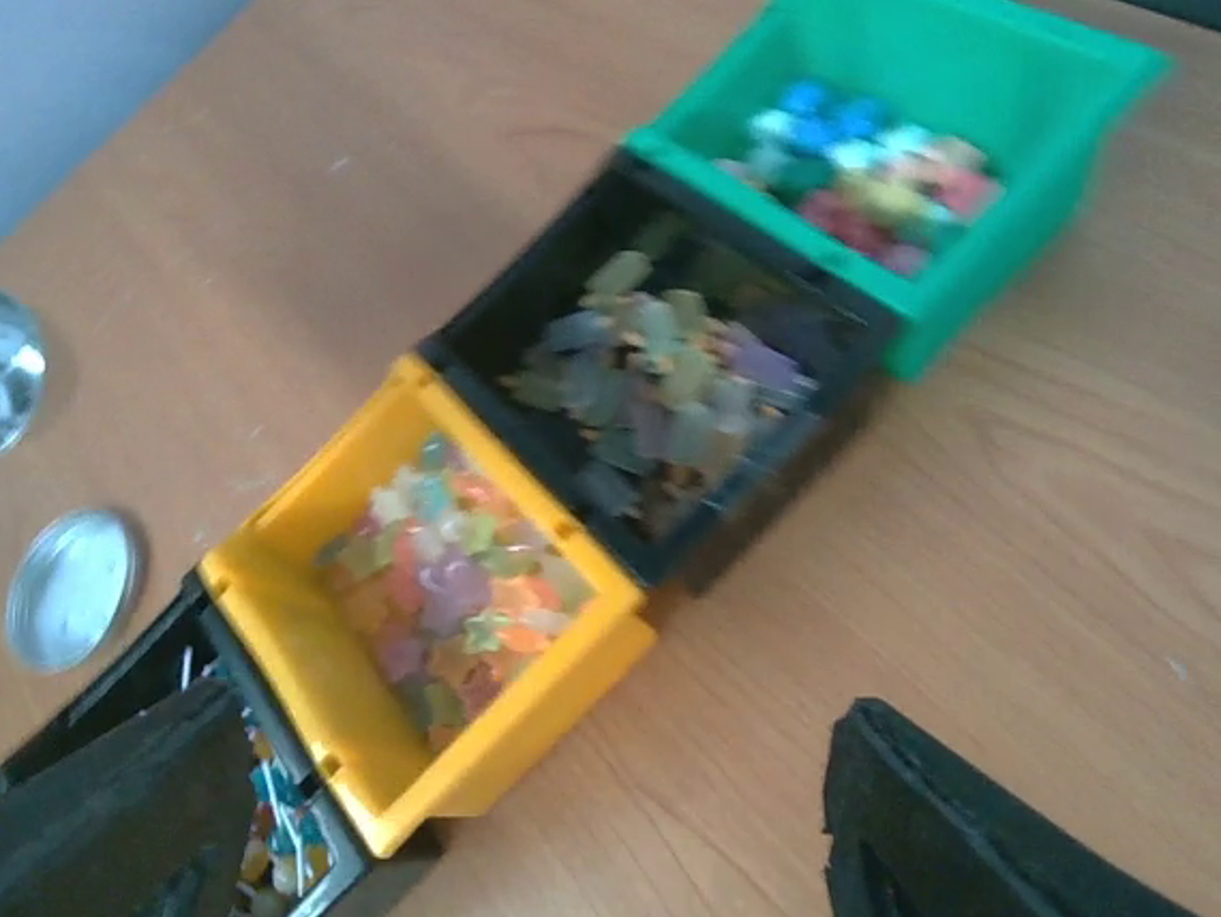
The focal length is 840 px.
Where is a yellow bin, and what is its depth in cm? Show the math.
Pixel: (375, 761)
Endpoints: (293, 728), (542, 489)
Apparent size = √((542 - 293)² + (728 - 489)²) = 345 px
True size ≈ 12.1 cm
Depth = focal length · true size / apparent size = 840 · 12.1 / 345 = 29.5 cm
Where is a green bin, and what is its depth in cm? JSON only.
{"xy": [995, 71], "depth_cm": 31.5}
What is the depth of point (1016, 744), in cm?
27.6
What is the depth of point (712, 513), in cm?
26.8
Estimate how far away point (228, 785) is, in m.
0.086
